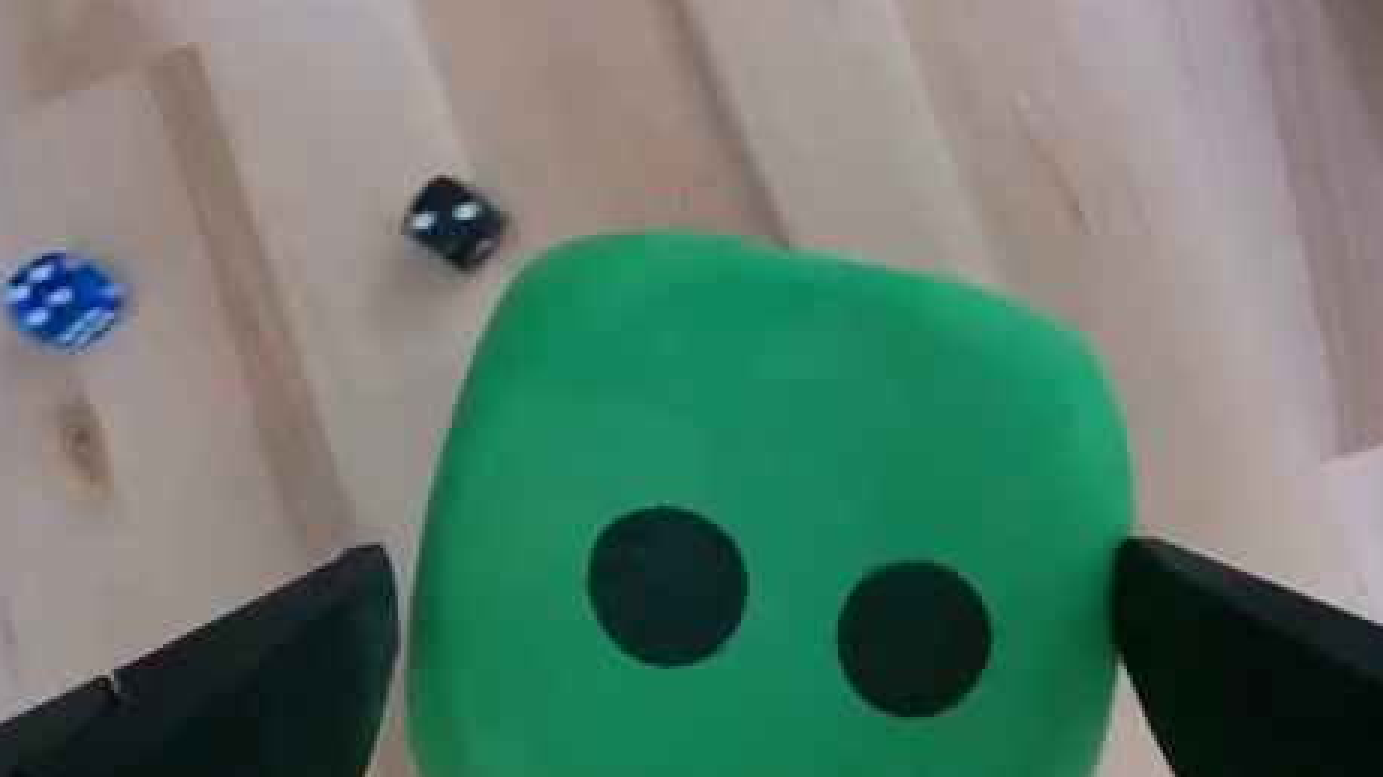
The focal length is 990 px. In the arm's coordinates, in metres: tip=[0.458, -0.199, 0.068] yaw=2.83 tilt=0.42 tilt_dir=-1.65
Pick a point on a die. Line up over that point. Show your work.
Die: pixel (766, 621)
Where the gripper would land: (784, 604)
Gap right in the picture ≈ -0.002 m
Gap up in the picture ≈ -0.001 m
Picture right, in the arm's axes = (cos(yaw), sin(yaw)) = (cos(2.83), sin(2.83)) = (-0.952, 0.307)
Picture up, in the arm's axes = (-sin(yaw), cos(yaw)) = (-0.307, -0.952)
Move = gap right × picture right + gap up × picture up = -0.002 × (-0.952, 0.307) + (-0.001) × (-0.307, -0.952) = (0.002, 0.000) m
New position = tip + move = (0.458, -0.199) + (0.002, 0.000) = (0.460, -0.199) m
Length of the move = √(0.002² + 0.000²) = 0.002 m
Lined up already (within 0.02 m)? 0.002 < 0.02, so yes
